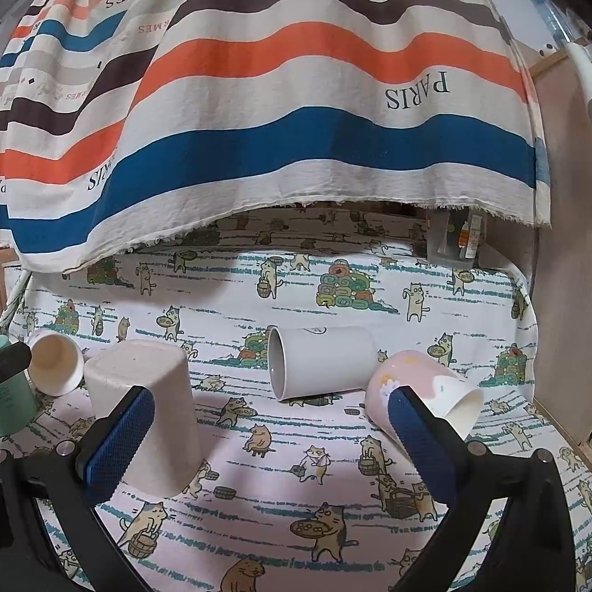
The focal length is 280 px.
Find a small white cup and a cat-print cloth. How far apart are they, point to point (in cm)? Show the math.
Small white cup: pixel (309, 361), depth: about 27.3 cm
Cat-print cloth: pixel (301, 496), depth: about 17.5 cm
Difference across the image: about 8.9 cm
Depth difference = 27.3 - 17.5 = 9.8 cm
Total distance = sqrt(difference across the image^2 + depth difference^2) = sqrt(8.9^2 + 9.8^2) = 13.2 cm
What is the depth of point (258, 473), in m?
0.199
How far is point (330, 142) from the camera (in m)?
0.256
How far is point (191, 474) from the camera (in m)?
0.185
